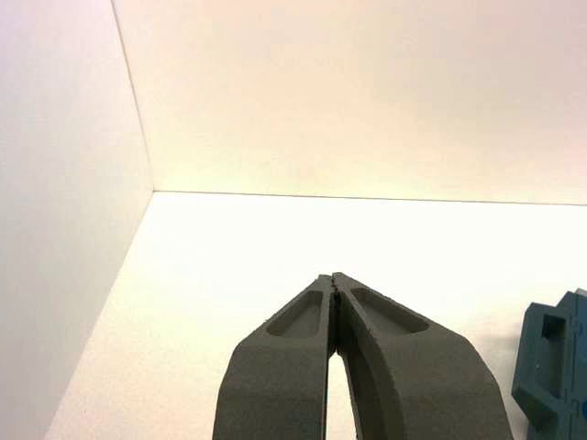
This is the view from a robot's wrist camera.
Question: Does the spot at pixel 284,34 lie farther from the camera than the spot at pixel 227,387? Reply YES or NO.
Answer: YES.

Question: Could you tell me how far apart the spot at pixel 227,387 and the spot at pixel 193,379 really are in m? Roughly is fine.
Answer: 0.40

Question: I'm wondering how far the spot at pixel 32,163 is from the spot at pixel 284,34. Use m. Roughly is fine.
Answer: 0.33

Question: Length of the straight line joining the spot at pixel 359,272 and the spot at pixel 66,52 in m? Roughly is fine.
Answer: 0.44

Question: What's the depth to the spot at pixel 359,272 in m? Roughly is fine.
Answer: 0.56

Question: Would you say the spot at pixel 66,52 sits under 0.71 metres away from the camera? Reply YES or NO.
Answer: YES.

Question: please estimate depth for the spot at pixel 32,163
Use m. Roughly is fine.
Answer: 0.38

